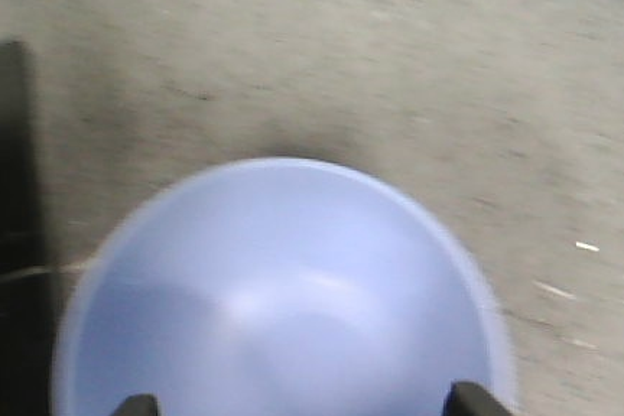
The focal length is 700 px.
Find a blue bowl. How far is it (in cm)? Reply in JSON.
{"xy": [301, 317], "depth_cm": 30.7}
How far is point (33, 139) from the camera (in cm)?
36.1
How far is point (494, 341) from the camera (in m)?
0.24
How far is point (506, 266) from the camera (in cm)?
30.1
